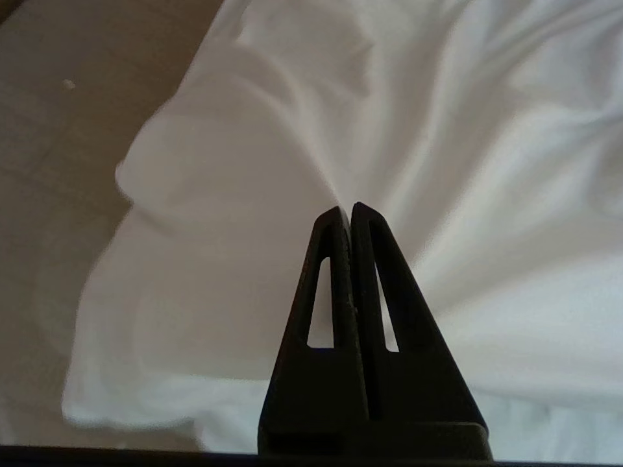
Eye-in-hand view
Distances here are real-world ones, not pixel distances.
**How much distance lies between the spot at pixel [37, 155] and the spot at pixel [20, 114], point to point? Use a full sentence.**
distance from the spot at pixel [37, 155] to the spot at pixel [20, 114] is roughly 111 millimetres

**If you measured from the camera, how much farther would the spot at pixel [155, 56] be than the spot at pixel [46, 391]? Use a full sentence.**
From the viewpoint, the spot at pixel [155, 56] is farther than the spot at pixel [46, 391] by approximately 318 millimetres.

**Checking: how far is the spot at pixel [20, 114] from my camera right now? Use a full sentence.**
From where the picture was taken, the spot at pixel [20, 114] is about 936 millimetres away.

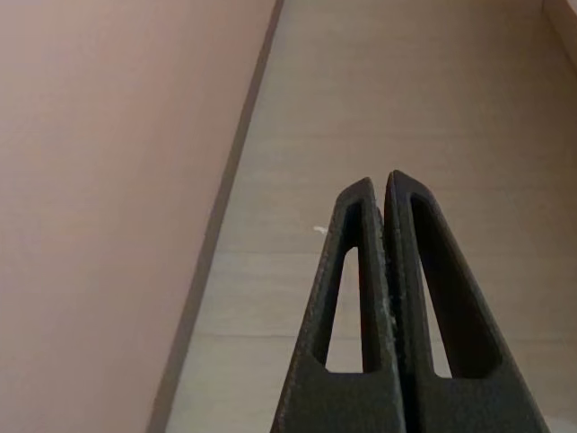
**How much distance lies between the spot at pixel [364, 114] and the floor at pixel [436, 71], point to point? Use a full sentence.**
distance from the spot at pixel [364, 114] to the floor at pixel [436, 71] is roughly 278 millimetres

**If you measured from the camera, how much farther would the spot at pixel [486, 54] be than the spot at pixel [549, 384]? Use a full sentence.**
From the viewpoint, the spot at pixel [486, 54] is farther than the spot at pixel [549, 384] by approximately 742 millimetres.

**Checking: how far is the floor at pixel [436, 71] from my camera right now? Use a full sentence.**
From where the picture was taken, the floor at pixel [436, 71] is about 1558 millimetres away.

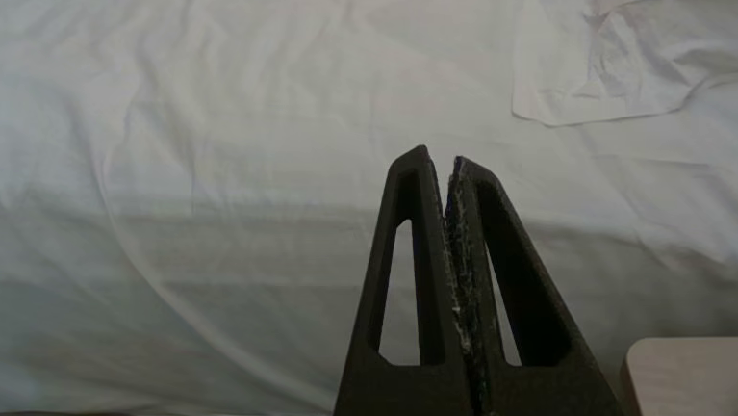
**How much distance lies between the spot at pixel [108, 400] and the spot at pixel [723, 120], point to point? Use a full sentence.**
distance from the spot at pixel [108, 400] to the spot at pixel [723, 120] is roughly 520 millimetres

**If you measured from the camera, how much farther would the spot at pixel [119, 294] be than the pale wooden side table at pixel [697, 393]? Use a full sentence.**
From the viewpoint, the spot at pixel [119, 294] is farther than the pale wooden side table at pixel [697, 393] by approximately 102 millimetres.

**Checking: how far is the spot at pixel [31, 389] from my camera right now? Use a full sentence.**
From where the picture was taken, the spot at pixel [31, 389] is about 526 millimetres away.

